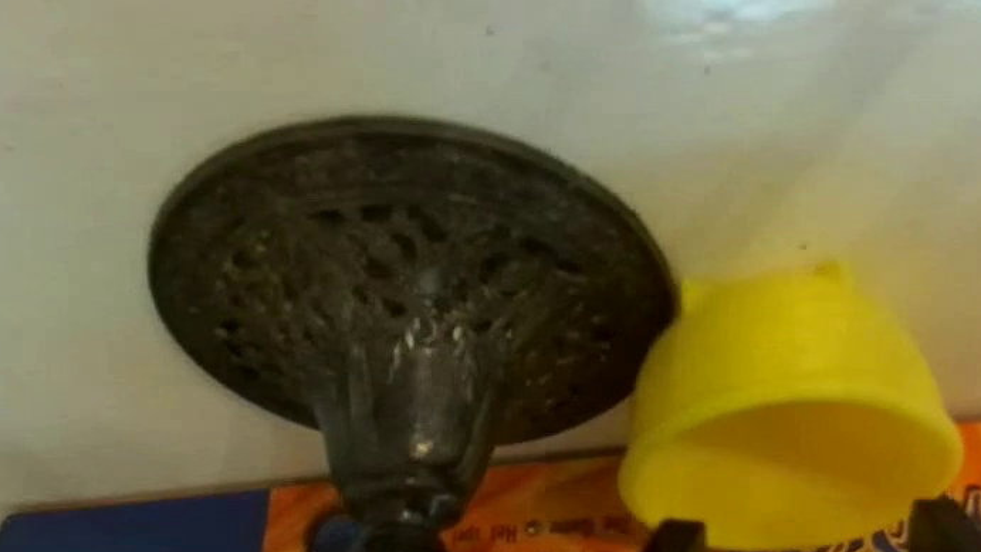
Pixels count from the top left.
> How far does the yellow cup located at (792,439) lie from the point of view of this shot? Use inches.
7.3
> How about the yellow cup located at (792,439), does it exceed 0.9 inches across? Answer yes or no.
yes
